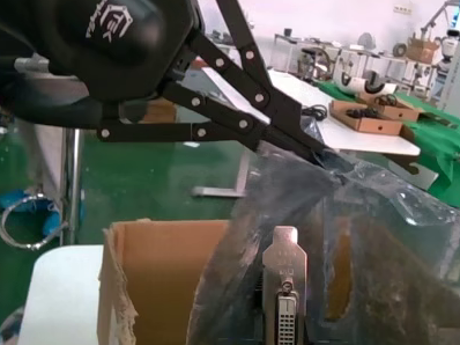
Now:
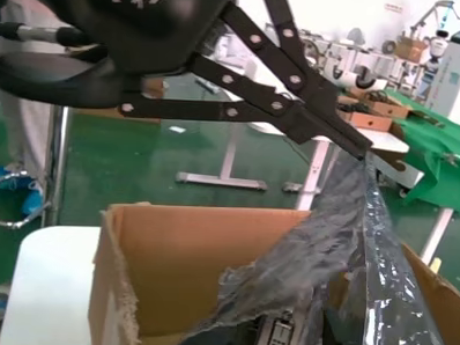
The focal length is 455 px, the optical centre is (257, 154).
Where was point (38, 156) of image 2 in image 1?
[56, 178]
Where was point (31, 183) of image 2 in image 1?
[50, 205]
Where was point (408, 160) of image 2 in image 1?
[422, 162]
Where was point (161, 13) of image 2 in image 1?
[130, 44]
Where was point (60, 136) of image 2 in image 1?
[73, 158]
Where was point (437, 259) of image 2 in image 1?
[459, 261]
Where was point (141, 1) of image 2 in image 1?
[110, 35]
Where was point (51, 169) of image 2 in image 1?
[66, 190]
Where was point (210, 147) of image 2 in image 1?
[225, 160]
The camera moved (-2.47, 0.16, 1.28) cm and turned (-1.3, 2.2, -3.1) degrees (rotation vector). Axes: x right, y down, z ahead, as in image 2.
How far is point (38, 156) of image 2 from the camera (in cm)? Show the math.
In image 1: (56, 178)
Lens distortion: small
Corrected for the turn = (56, 178) rotated by (1.3, -2.2, 3.1) degrees = (34, 156)
Disparity in x = 34 - 38 = -4 px, too small to triangulate
Estimated depth ≈ 188.7 cm
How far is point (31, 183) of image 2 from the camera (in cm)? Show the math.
In image 1: (50, 205)
Lens distortion: small
Corrected for the turn = (50, 205) rotated by (1.3, -2.2, 3.1) degrees = (27, 184)
Disparity in x = 27 - 31 = -4 px, too small to triangulate
Estimated depth ≈ 200.9 cm
